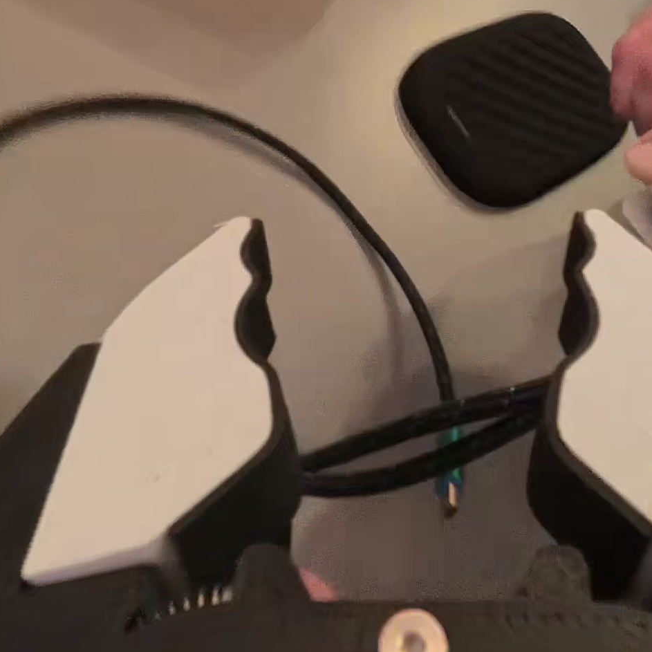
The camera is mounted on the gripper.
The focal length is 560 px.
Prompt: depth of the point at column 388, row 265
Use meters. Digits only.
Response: 0.306

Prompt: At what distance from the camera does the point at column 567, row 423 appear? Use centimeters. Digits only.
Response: 7.2

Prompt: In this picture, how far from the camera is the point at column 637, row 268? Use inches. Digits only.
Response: 3.7

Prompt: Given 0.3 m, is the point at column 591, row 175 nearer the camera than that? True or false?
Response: False

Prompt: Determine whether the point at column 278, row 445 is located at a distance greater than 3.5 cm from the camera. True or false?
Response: True

